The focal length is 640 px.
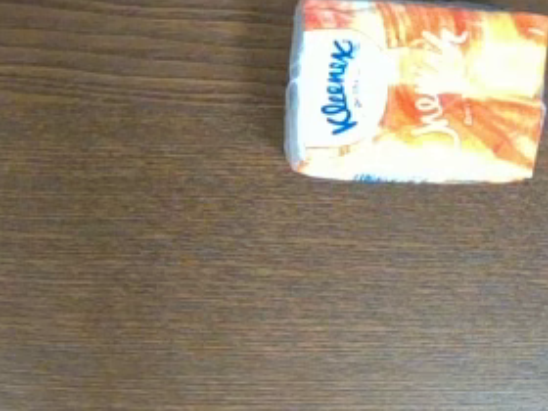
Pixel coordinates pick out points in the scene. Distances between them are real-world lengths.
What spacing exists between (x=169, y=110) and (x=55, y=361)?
0.093m

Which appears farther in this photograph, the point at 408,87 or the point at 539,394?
the point at 539,394

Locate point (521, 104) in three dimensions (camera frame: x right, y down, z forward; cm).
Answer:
(7.5, -3.0, 19.2)

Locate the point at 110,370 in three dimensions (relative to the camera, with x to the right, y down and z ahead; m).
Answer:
(-0.056, 0.056, 0.215)

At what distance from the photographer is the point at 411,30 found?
18.4 cm

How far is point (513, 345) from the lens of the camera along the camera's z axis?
223 millimetres

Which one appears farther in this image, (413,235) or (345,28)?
(413,235)

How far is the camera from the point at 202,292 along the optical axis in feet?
0.705

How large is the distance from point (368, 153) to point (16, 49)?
118mm

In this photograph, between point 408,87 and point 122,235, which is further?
point 122,235

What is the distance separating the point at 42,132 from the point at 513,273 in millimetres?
167

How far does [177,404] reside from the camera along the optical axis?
21.7cm

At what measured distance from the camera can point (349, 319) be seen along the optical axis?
0.219 m

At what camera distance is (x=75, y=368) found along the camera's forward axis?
0.214m

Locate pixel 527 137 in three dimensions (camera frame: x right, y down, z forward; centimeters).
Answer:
(7.7, -2.0, 19.4)

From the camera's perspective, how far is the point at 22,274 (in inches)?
8.28

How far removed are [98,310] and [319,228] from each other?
7.9 centimetres

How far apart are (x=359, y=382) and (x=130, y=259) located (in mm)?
90

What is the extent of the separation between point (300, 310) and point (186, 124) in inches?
2.89

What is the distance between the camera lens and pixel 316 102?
0.620 feet

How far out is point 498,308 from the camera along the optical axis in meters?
0.222
